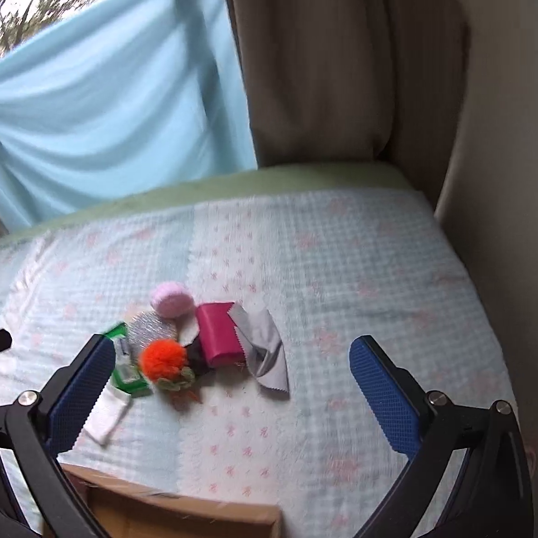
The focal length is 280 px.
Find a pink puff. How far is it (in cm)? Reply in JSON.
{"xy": [173, 300], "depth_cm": 45.2}
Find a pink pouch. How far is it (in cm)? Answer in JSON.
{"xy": [218, 338], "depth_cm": 39.0}
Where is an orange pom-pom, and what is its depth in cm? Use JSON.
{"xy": [162, 359], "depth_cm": 37.3}
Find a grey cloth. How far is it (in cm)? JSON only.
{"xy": [256, 330], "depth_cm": 43.7}
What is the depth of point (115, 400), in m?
0.398
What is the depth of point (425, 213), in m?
0.492
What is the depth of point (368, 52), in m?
0.425
